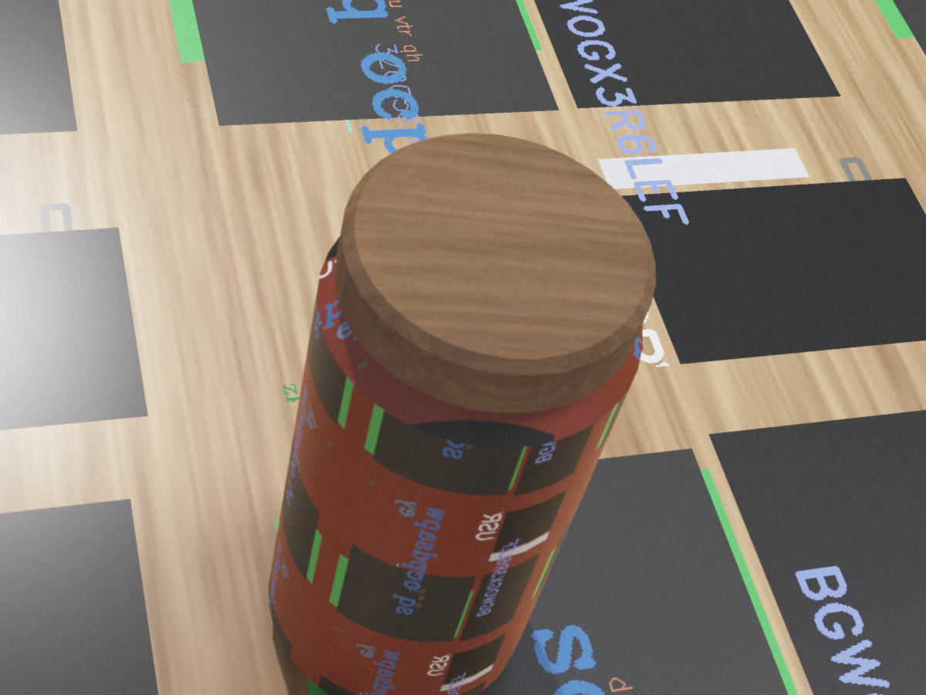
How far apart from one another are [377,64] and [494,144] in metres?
0.220

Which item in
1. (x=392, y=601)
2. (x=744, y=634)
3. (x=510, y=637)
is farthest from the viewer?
(x=744, y=634)

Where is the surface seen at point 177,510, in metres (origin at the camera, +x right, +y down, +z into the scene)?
(-0.071, 0.041, 0.393)

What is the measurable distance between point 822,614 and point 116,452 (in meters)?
0.186

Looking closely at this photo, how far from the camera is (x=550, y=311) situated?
0.895 feet

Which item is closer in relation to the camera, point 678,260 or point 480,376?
point 480,376

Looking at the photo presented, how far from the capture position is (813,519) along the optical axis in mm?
426

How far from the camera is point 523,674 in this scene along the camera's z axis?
382mm

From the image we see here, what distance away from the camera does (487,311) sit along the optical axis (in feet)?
0.887

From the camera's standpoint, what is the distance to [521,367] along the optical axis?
265 mm

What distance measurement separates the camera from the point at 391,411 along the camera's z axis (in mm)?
278

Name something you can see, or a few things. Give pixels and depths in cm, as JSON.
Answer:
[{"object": "jar", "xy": [452, 410], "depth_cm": 27.6}]

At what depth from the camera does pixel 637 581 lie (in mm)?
404

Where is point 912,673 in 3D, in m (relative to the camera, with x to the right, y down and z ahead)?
(0.115, 0.083, 0.401)

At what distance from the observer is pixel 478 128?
49.7 centimetres

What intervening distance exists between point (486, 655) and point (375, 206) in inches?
4.67

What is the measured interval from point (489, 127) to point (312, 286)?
90mm

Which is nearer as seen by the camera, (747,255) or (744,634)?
(744,634)
